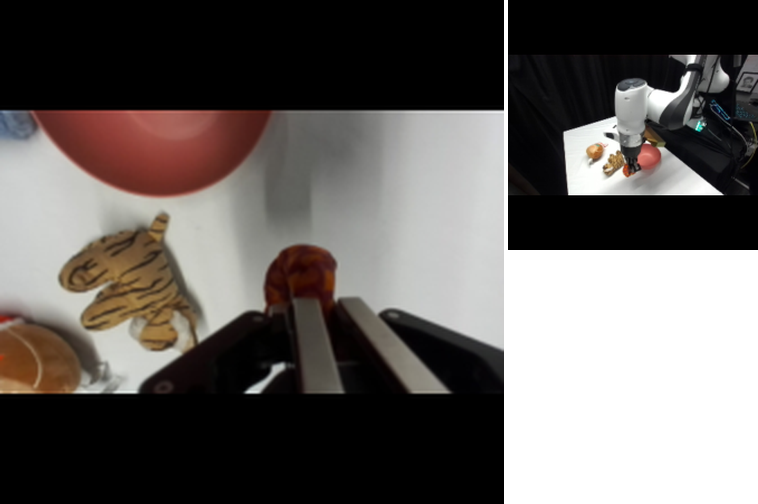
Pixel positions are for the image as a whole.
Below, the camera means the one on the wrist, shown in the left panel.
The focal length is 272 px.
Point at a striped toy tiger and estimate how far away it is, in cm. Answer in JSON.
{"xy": [126, 282], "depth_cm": 23.0}
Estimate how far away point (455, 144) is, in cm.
23.6
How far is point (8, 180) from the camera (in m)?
0.255
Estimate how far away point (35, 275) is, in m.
0.289
